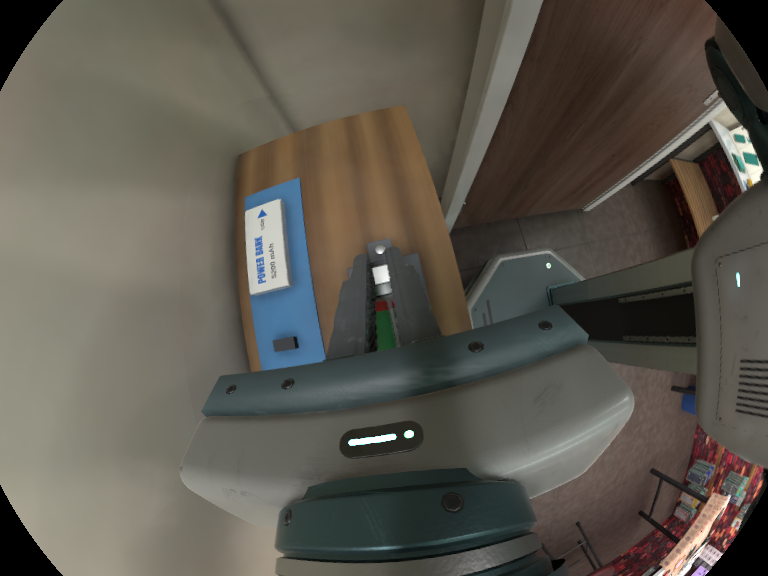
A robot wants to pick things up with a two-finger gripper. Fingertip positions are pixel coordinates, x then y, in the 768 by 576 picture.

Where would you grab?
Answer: [[284, 326], [290, 360]]

